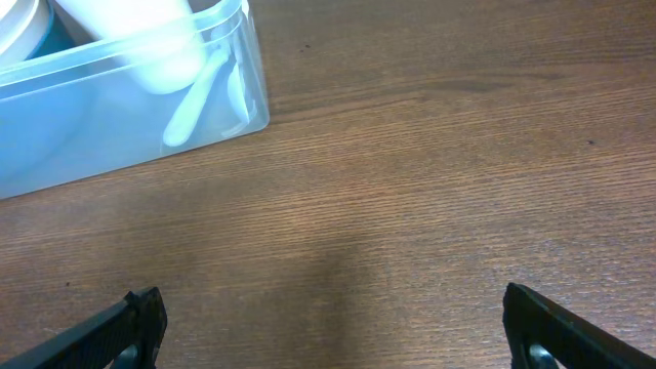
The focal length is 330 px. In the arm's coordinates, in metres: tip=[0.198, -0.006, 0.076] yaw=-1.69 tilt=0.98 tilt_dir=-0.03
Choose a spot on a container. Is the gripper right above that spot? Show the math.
Container: pixel (89, 123)
Spot straight below the gripper: (347, 340)
Offset right in the image: about -0.149 m
Offset up in the image: about 0.113 m
Image right, in the arm's axes = (cos(yaw), sin(yaw)) = (cos(-1.69), sin(-1.69)) = (-0.119, -0.993)
Image up, in the arm's axes = (-sin(yaw), cos(yaw)) = (0.993, -0.119)
Move = offset right * image right + offset up * image up = -0.149 * (-0.119, -0.993) + 0.113 * (0.993, -0.119) = (0.130, 0.135) m
Goal = tip + move = (0.198, -0.006) + (0.130, 0.135) = (0.328, 0.129) m
Length of the move = sqrt(0.130^2 + 0.135^2) = 0.187 m
Lined up (within 0.02 m)? 0.187 >= 0.02, so no
